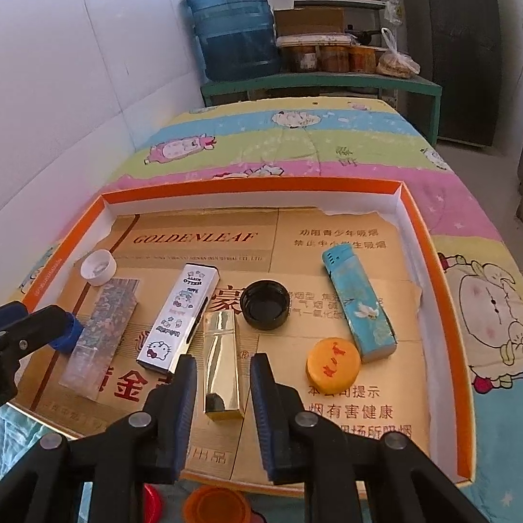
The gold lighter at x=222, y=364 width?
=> 0.7in
